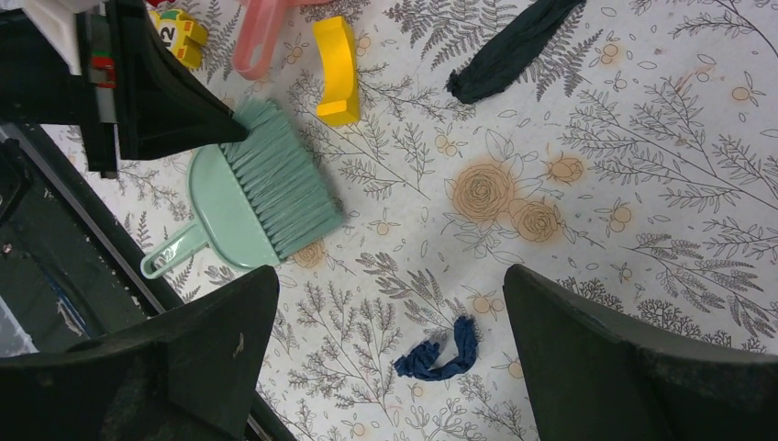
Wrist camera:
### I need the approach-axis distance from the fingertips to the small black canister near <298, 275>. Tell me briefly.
I can't see the small black canister here.

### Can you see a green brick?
nope

